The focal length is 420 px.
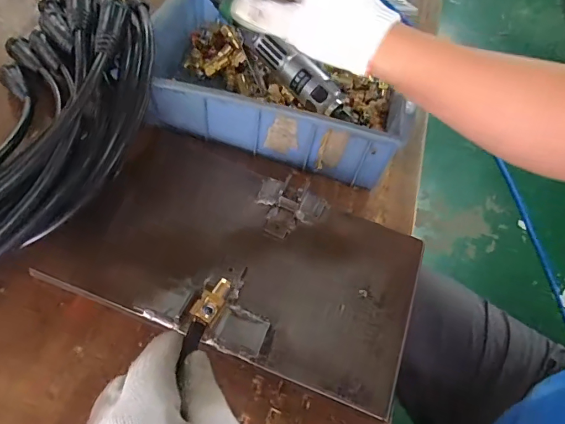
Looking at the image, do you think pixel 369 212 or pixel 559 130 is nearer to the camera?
pixel 559 130

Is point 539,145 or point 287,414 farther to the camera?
point 539,145

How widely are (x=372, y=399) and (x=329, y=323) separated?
6.4 centimetres

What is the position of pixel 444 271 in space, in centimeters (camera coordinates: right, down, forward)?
(52.1, 19.0, 134.5)

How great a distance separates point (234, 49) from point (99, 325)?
1.179 ft

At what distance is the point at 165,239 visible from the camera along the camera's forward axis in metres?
0.372

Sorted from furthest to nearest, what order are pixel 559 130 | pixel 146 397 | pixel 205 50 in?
pixel 205 50, pixel 559 130, pixel 146 397

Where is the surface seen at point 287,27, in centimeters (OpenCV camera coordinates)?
(0.4, -15.7, 35.0)

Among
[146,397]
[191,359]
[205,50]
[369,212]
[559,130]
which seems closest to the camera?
[146,397]

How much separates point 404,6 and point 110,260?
0.615 meters

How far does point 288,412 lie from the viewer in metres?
0.314

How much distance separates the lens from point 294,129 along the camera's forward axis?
415 mm

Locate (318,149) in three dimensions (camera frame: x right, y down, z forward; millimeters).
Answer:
(38, -65, 431)

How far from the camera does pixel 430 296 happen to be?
539 mm

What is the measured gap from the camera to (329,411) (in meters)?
0.317

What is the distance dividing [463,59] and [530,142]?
9.5 centimetres

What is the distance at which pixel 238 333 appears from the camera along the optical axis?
323mm

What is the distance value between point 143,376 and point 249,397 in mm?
116

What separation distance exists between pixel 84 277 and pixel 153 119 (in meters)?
0.195

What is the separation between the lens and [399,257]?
1.267ft

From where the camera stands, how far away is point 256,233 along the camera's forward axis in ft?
1.270

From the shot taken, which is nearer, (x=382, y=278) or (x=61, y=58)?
(x=382, y=278)

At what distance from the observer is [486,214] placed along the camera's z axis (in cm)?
151.2
